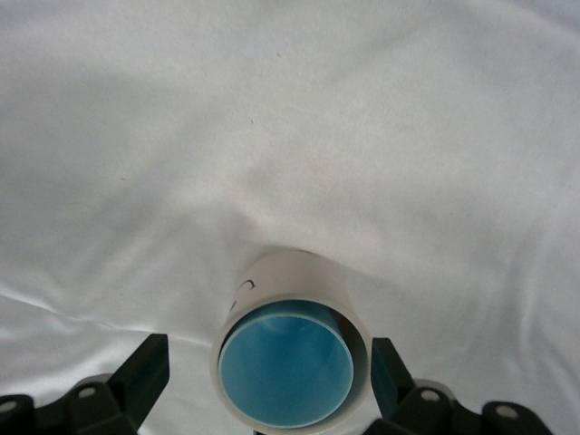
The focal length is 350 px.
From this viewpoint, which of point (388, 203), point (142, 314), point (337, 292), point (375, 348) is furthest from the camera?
point (142, 314)

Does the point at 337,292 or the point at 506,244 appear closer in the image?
the point at 337,292

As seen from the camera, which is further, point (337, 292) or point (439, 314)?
point (439, 314)

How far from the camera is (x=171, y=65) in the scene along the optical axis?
222mm

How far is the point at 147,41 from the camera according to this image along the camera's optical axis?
0.218m

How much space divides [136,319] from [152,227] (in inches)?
2.98

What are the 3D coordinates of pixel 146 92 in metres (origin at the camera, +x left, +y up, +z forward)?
(0.095, 0.083, 0.226)

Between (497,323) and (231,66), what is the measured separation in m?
0.270

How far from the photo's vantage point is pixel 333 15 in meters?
0.215

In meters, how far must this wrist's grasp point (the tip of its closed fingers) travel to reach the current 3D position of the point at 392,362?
0.061

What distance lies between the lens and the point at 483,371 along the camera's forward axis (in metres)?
0.282

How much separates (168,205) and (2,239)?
0.408ft

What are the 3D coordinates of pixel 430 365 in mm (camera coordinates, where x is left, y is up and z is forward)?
(-110, -116, 280)

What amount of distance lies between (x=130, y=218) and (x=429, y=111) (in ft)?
0.714

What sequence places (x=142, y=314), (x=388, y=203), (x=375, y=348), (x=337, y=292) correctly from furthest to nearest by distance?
(x=142, y=314), (x=388, y=203), (x=337, y=292), (x=375, y=348)

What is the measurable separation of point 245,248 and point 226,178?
0.052m

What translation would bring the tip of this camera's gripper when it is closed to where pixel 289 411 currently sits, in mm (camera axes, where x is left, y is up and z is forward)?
(-8, -44, 30)

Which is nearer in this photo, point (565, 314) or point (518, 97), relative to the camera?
point (518, 97)

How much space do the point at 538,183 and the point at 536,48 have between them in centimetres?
8.8

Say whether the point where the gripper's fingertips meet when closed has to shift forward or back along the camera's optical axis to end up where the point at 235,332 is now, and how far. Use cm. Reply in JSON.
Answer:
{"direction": "forward", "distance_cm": 2.4}

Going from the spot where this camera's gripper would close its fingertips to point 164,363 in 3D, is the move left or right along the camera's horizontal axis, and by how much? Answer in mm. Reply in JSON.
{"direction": "left", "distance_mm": 44}

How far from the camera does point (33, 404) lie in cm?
10.3

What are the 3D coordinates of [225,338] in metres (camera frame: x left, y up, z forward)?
(0.036, -0.063, 0.189)

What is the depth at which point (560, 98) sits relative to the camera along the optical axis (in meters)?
0.229

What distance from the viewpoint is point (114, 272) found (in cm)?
25.8

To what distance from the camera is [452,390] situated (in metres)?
0.287

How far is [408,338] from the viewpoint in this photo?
0.898 feet
